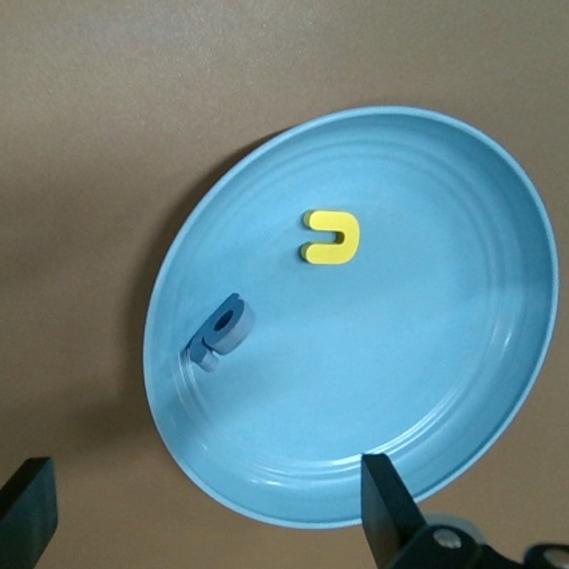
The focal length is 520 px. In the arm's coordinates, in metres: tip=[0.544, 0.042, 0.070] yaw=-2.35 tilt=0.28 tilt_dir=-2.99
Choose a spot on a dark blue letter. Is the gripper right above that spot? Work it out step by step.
Dark blue letter: at (221, 334)
Spot straight below the gripper: (184, 374)
Error right in the image ~ 0.015 m
Error up in the image ~ 0.020 m
Image right, in the arm's axes = (cos(yaw), sin(yaw)) = (cos(-2.35), sin(-2.35)) = (-0.703, -0.711)
Image up, in the arm's axes = (-sin(yaw), cos(yaw)) = (0.711, -0.703)
Move = error right * image right + error up * image up = 0.015 * (-0.703, -0.711) + 0.020 * (0.711, -0.703) = (0.004, -0.025) m
New position = tip + move = (0.544, 0.042) + (0.004, -0.025) = (0.548, 0.017) m
Distance to move = sqrt(0.004**2 + (-0.025)**2) = 0.025 m
Lined up (within 0.02 m)? 0.025 >= 0.02, so no
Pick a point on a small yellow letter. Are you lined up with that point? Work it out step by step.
Small yellow letter: at (350, 237)
Spot straight below the gripper: (184, 374)
Error right in the image ~ 0.075 m
Error up in the image ~ 0.055 m
Image right, in the arm's axes = (cos(yaw), sin(yaw)) = (cos(-2.35), sin(-2.35)) = (-0.703, -0.711)
Image up, in the arm's axes = (-sin(yaw), cos(yaw)) = (0.711, -0.703)
Move = error right * image right + error up * image up = 0.075 * (-0.703, -0.711) + 0.055 * (0.711, -0.703) = (-0.014, -0.092) m
New position = tip + move = (0.544, 0.042) + (-0.014, -0.092) = (0.530, -0.050) m
Distance to move = sqrt((-0.014)**2 + (-0.092)**2) = 0.093 m
Lined up (within 0.02 m)? 0.093 >= 0.02, so no
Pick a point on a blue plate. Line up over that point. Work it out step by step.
Blue plate: at (481, 392)
Spot straight below the gripper: (184, 374)
Error right in the image ~ 0.152 m
Error up in the image ~ -0.031 m
Image right, in the arm's axes = (cos(yaw), sin(yaw)) = (cos(-2.35), sin(-2.35)) = (-0.703, -0.711)
Image up, in the arm's axes = (-sin(yaw), cos(yaw)) = (0.711, -0.703)
Move = error right * image right + error up * image up = 0.152 * (-0.703, -0.711) + (-0.031) * (0.711, -0.703) = (-0.129, -0.086) m
New position = tip + move = (0.544, 0.042) + (-0.129, -0.086) = (0.415, -0.044) m
Distance to move = sqrt((-0.129)**2 + (-0.086)**2) = 0.155 m
Lined up to begin with (within 0.02 m)? 0.155 >= 0.02, so no
